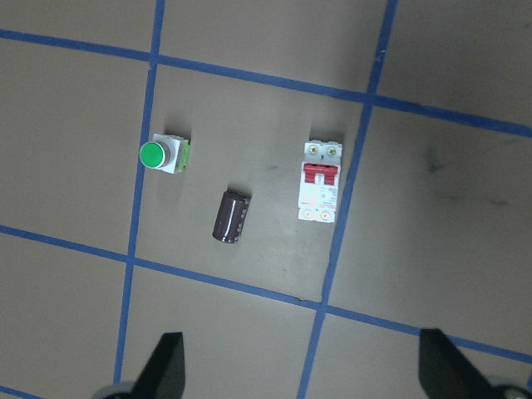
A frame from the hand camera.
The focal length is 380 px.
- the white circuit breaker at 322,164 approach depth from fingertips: 23.7 cm
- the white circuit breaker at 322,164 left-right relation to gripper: right
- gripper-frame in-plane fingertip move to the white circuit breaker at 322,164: 4.2 cm right, then 7.0 cm up
